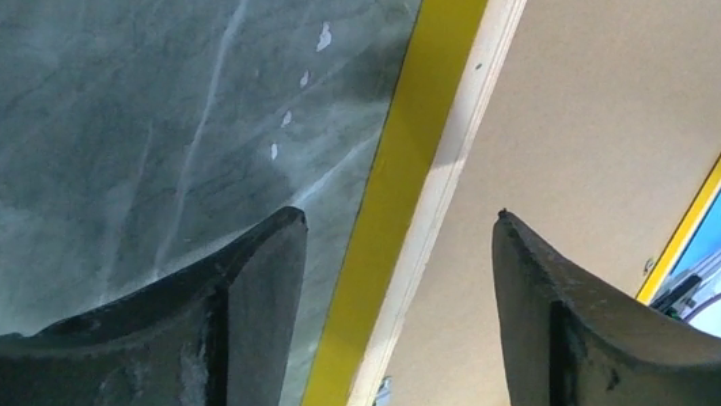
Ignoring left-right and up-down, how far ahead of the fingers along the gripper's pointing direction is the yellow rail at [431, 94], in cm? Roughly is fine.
3 centimetres
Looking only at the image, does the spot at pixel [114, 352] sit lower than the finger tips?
yes
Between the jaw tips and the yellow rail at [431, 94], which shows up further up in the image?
the yellow rail at [431, 94]
